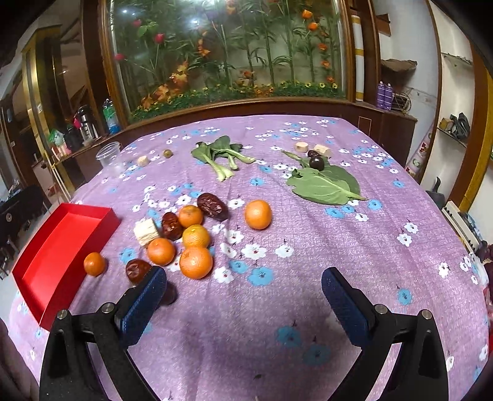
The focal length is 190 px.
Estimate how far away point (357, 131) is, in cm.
46.6
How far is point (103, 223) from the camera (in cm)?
24.1
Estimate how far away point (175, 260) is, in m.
0.21
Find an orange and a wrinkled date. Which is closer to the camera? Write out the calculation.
Orange: pixel (196, 259), depth ≈ 17.6 cm
Wrinkled date: pixel (209, 204), depth ≈ 24.6 cm
Depths: 17.6 < 24.6
Answer: orange
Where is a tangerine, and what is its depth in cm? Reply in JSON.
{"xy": [190, 215], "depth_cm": 23.8}
